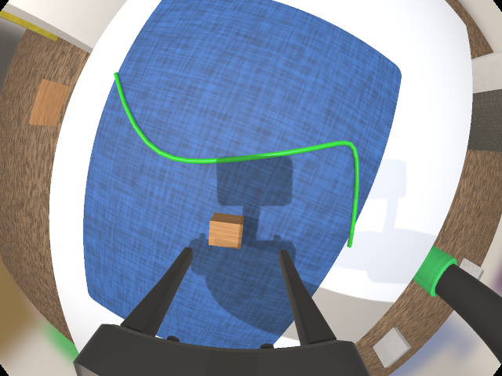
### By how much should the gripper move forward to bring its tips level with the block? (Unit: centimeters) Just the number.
2.8

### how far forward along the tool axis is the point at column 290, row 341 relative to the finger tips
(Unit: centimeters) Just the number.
5.4

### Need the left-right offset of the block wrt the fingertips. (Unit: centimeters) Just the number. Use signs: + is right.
-1.0

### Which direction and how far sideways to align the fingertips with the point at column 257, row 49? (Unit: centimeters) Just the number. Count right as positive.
2.0

